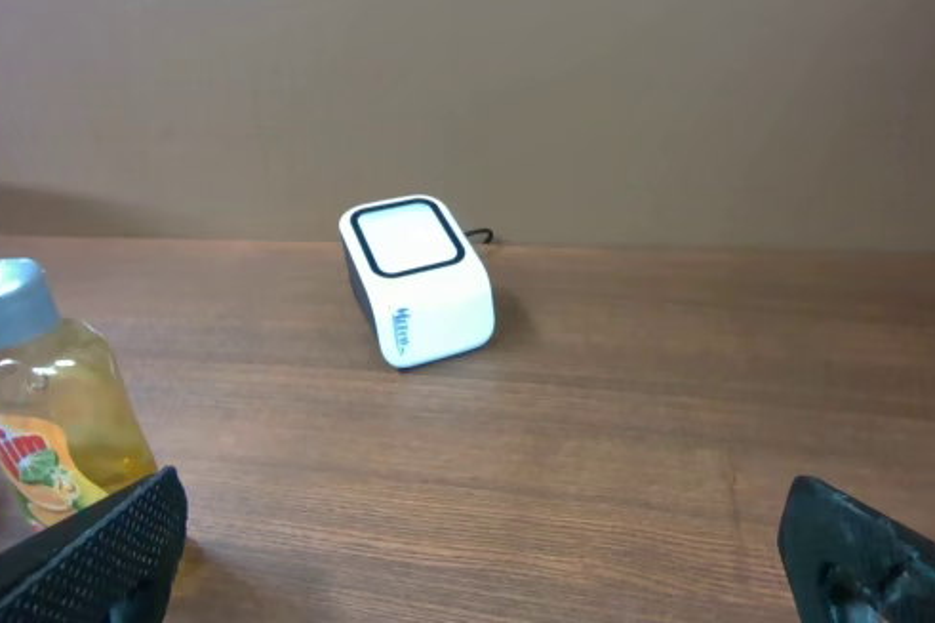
Q1. If the gripper slid straight sideways into the boxy white scanner, which side of the boxy white scanner, as the camera sees it, would not take the hit, right or left?
A1. Left

Q2. Sorting the bottle seen at (x=42, y=387) and the boxy white scanner by pixel row counted from the top, largest first, which ends up first in the list: the bottle seen at (x=42, y=387) or the boxy white scanner?
A2. The bottle

Q3. Would pushing the boxy white scanner away from the bottle seen at (x=42, y=387) send it rightward in this image?
A3. Yes

Q4. Suppose a check flags an error unless the bottle seen at (x=42, y=387) sits right of the gripper from the camera's view. Would the check pass?
A4. No

